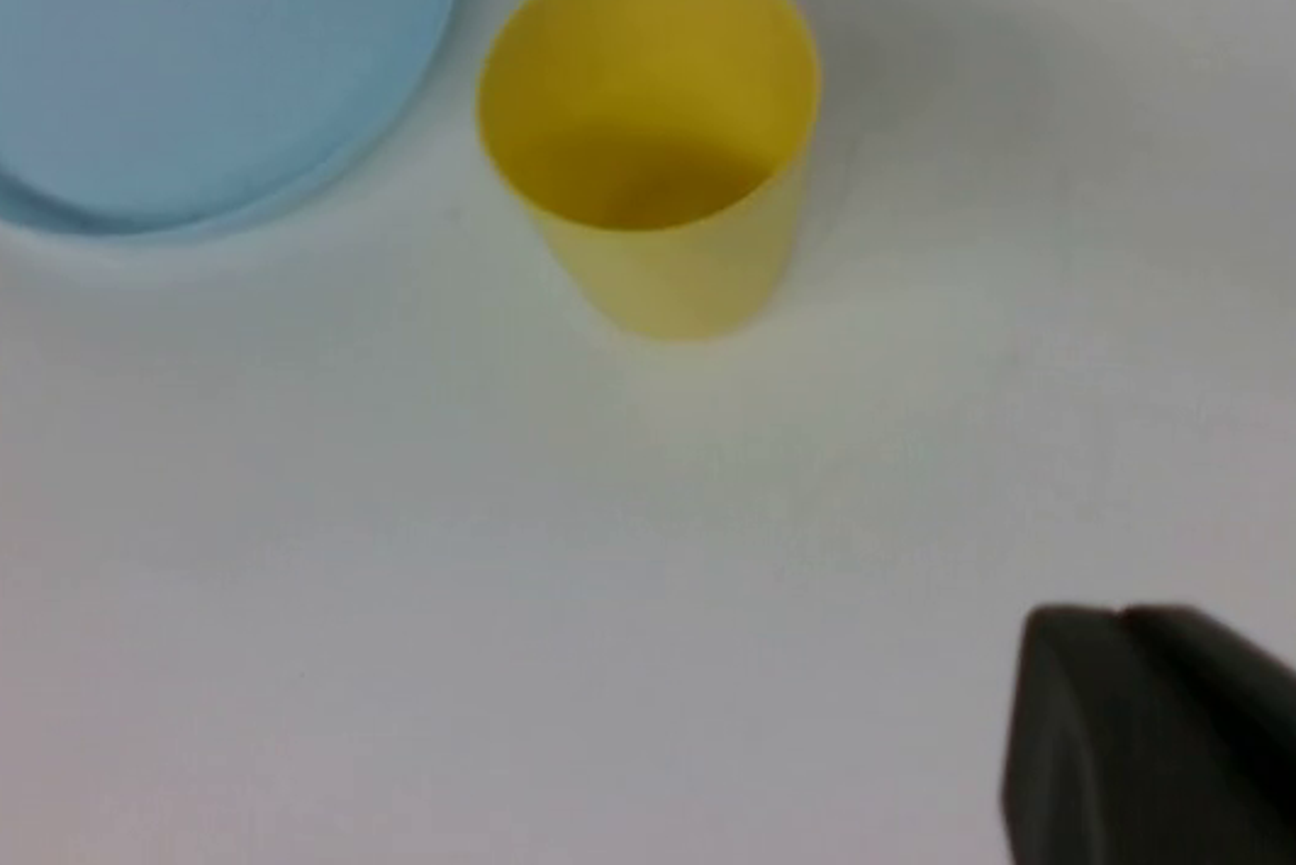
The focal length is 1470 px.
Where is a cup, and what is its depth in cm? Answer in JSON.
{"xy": [649, 93], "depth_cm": 38.0}
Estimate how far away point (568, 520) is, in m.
0.372
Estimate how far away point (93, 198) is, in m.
0.435
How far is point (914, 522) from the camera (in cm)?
35.6
